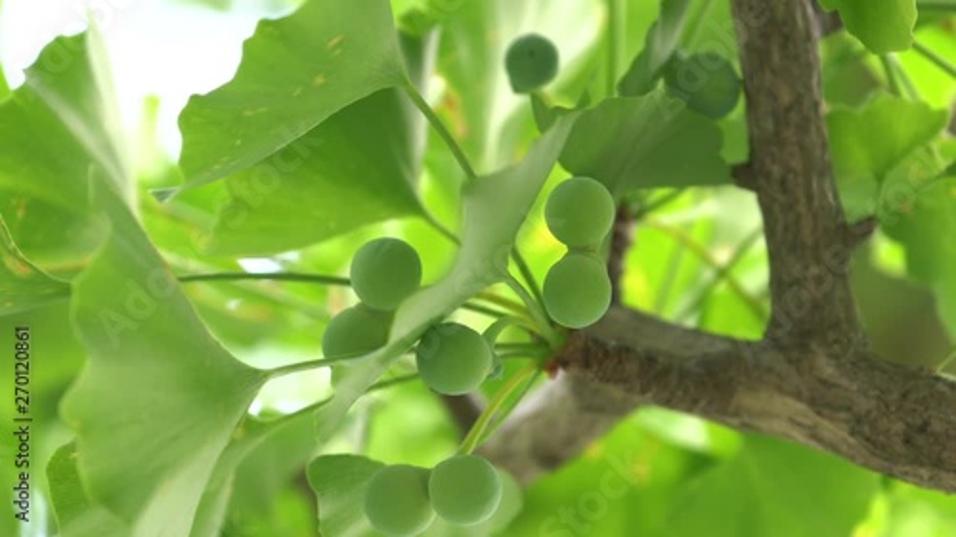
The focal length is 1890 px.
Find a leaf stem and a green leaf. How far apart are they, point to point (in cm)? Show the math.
Leaf stem: pixel (438, 128), depth ≈ 51.1 cm
Green leaf: pixel (148, 383), depth ≈ 43.0 cm
Offset across the image ≈ 9.1 cm
Depth offset = 51.1 − 43.0 = 8.1 cm
Straight-line distance = √(offset across the image² + depth offset²) = √(9.1² + 8.1²) = 12.2 cm
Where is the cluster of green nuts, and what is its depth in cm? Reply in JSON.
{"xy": [379, 306], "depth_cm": 49.4}
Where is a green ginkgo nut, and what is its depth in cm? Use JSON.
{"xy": [578, 291], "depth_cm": 47.1}
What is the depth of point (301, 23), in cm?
46.3
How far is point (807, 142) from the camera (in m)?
0.52
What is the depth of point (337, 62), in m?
0.47
